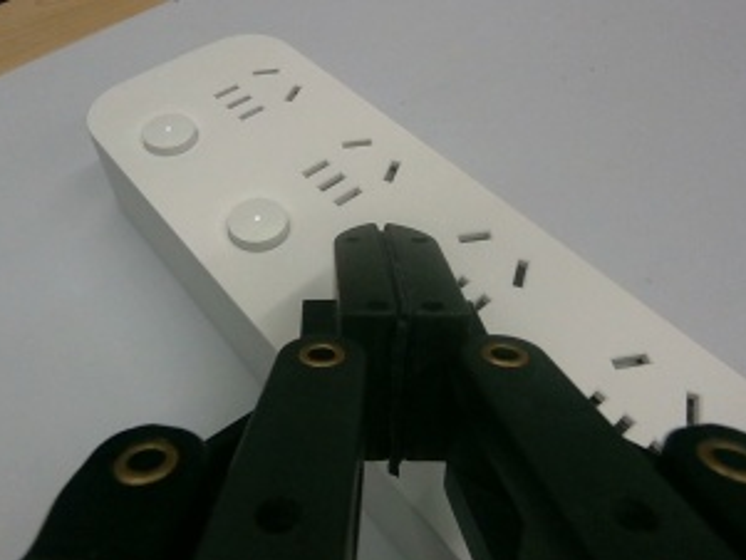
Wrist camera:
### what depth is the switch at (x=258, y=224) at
Approximately 0.125 metres.

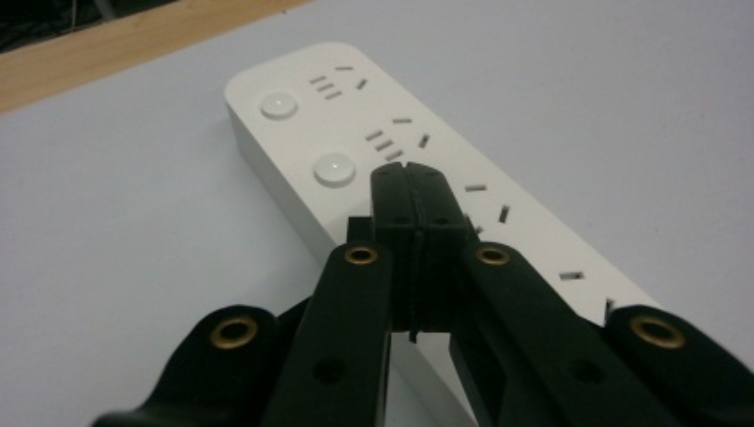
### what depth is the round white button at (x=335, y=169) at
Approximately 0.137 metres.

